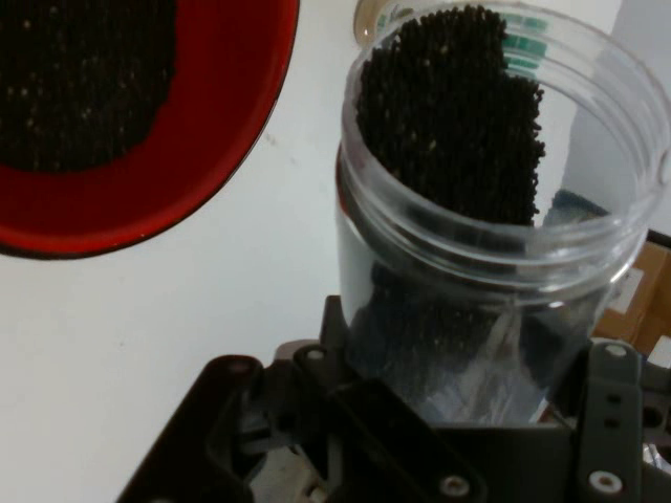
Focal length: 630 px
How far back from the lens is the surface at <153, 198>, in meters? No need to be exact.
0.23 meters
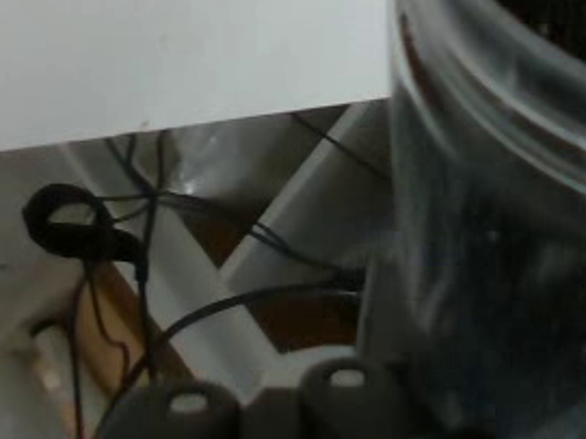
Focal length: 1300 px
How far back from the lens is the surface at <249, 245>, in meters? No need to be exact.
1.41 meters
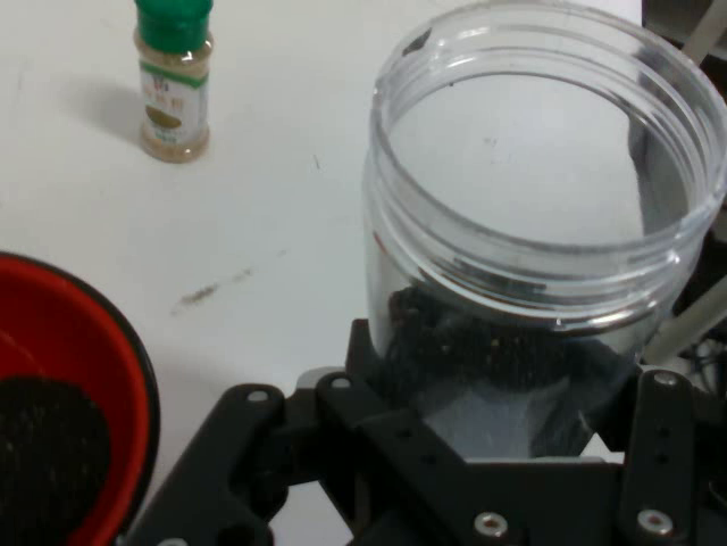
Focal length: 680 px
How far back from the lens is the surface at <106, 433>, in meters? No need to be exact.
0.28 meters
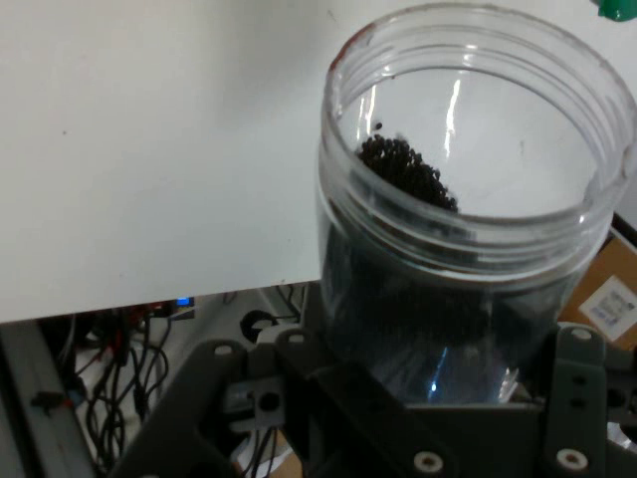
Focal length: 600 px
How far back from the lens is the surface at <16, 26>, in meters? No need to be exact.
0.23 meters
